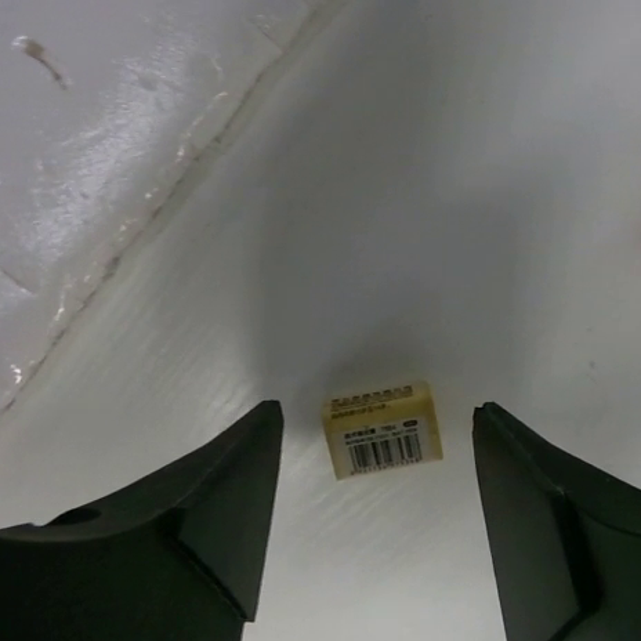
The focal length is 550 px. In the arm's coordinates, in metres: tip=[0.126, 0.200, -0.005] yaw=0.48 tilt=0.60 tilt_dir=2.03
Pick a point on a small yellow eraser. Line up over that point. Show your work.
Small yellow eraser: pixel (379, 431)
Spot straight below the gripper: (375, 412)
Error right in the picture ≈ 0.001 m
Error up in the picture ≈ -0.006 m
Picture right, in the arm's axes = (cos(yaw), sin(yaw)) = (cos(0.48), sin(0.48)) = (0.887, 0.462)
Picture up, in the arm's axes = (-sin(yaw), cos(yaw)) = (-0.462, 0.887)
Move = error right × picture right + error up × picture up = 0.001 × (0.887, 0.462) + (-0.006) × (-0.462, 0.887) = (0.004, -0.005) m
Goal = tip + move = (0.126, 0.200) + (0.004, -0.005) = (0.130, 0.195) m
Length of the move = √(0.004² + (-0.005)²) = 0.006 m
Lined up already (within 0.02 m)? 0.006 < 0.02, so yes
